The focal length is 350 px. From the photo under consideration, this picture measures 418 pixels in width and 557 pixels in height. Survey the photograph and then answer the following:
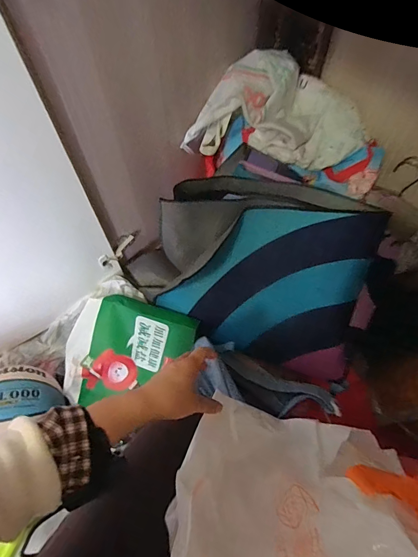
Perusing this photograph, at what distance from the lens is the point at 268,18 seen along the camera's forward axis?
836 mm

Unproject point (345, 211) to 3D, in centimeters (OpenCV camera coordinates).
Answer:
(28.6, -14.1, 74.1)

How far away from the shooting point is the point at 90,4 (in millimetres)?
536

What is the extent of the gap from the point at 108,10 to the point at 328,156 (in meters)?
0.554

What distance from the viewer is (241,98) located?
853mm

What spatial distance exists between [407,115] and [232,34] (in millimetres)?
431

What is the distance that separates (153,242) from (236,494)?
73.2 cm

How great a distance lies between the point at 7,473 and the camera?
0.944ft

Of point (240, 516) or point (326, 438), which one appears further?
point (326, 438)

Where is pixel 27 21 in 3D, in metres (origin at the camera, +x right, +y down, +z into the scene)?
(-0.246, -0.348, 0.480)

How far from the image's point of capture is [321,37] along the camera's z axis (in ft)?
2.645

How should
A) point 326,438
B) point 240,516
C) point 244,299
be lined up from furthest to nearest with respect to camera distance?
1. point 244,299
2. point 326,438
3. point 240,516

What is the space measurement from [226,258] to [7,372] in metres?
0.578

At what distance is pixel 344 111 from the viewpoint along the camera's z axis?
2.751 ft

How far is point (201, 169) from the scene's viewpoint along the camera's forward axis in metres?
0.937

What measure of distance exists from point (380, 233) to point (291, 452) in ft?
1.487

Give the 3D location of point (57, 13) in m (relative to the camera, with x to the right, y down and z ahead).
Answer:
(-0.217, -0.380, 0.508)

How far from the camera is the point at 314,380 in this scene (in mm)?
866

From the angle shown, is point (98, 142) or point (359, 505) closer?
point (359, 505)

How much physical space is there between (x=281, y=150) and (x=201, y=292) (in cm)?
38.4

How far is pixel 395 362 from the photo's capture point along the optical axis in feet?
2.670

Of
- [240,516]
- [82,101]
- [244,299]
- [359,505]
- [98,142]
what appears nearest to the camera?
[359,505]
